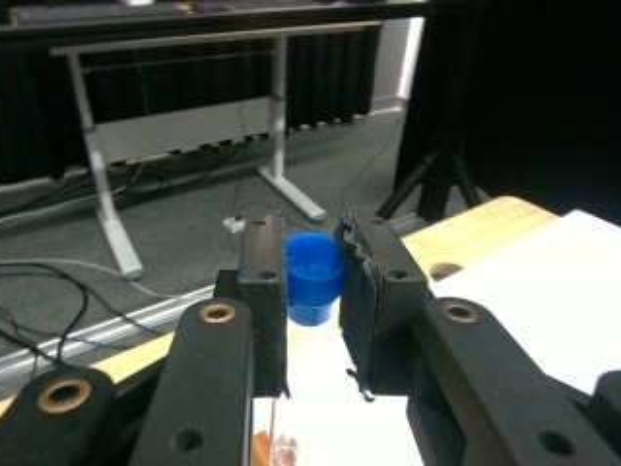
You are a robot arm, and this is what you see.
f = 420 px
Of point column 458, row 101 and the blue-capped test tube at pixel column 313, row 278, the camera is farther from point column 458, row 101.
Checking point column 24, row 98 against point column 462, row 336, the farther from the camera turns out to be point column 24, row 98.
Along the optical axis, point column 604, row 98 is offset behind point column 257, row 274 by 100 cm.
